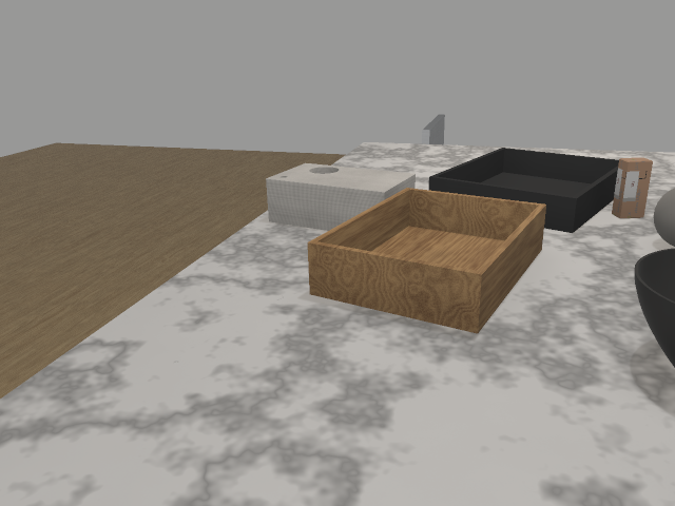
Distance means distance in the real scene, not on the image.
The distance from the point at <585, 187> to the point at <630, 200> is 116 mm.
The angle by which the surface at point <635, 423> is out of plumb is 90°.
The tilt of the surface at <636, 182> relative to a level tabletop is 90°.
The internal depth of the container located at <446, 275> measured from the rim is 37 mm.
